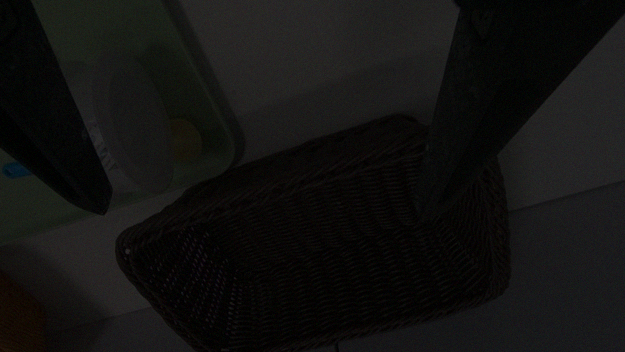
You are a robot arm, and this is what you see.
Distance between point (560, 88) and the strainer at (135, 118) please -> Looks like 35.9 cm.
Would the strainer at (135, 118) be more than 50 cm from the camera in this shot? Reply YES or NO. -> NO
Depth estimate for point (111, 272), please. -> It's roughly 46.4 cm from the lens.
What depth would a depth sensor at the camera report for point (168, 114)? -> Around 34.8 cm.
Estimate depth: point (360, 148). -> Depth: 28.1 cm.
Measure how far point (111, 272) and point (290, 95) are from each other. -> I get 30.3 cm.
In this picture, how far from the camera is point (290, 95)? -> Close to 35.3 cm.
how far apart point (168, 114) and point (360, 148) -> It's about 17.3 cm.
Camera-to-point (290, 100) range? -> Somewhere near 35.6 cm.
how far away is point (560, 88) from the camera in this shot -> Depth: 37.4 cm.
